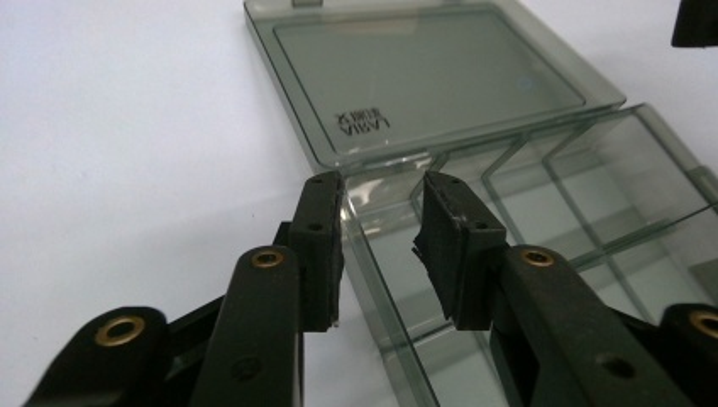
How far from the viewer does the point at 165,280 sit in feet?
0.486

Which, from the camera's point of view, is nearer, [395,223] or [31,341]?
[31,341]

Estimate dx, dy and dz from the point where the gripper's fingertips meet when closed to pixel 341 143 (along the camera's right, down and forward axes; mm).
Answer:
(-13, -24, 66)

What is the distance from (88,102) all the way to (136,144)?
0.033m

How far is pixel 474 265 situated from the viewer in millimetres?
80

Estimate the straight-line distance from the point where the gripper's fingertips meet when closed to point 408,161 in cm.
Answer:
5.4

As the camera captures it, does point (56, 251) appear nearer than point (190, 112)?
Yes

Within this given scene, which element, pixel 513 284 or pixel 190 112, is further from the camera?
pixel 190 112

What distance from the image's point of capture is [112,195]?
0.158 m

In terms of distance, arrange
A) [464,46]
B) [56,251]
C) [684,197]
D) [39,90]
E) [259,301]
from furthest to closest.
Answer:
1. [464,46]
2. [684,197]
3. [39,90]
4. [56,251]
5. [259,301]

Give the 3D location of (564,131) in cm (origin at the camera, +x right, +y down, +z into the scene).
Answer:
(11.0, -3.9, 19.6)

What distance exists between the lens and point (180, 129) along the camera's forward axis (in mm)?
179

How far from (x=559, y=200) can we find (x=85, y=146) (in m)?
0.248

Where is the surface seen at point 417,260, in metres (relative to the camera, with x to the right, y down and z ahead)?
(0.028, 0.027, 0.177)

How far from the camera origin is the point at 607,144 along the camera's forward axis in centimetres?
23.3

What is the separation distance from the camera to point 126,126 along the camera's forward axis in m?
0.173

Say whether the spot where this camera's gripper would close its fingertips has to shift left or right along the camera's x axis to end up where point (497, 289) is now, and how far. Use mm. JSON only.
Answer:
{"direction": "right", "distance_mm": 25}

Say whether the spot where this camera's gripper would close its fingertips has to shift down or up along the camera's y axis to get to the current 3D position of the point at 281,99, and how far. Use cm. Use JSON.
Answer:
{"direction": "up", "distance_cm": 5.0}

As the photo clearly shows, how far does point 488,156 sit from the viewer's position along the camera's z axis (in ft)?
0.615

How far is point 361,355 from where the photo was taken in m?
0.154

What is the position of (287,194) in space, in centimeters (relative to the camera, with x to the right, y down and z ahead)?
(-3.5, -0.5, 17.8)

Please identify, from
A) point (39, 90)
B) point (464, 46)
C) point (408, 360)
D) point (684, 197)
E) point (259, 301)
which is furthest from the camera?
point (464, 46)

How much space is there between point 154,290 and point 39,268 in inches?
1.67

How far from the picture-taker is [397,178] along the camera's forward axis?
0.175 m

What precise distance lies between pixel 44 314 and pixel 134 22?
156 mm

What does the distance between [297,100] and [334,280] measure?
0.124m

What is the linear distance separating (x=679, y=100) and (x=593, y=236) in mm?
181
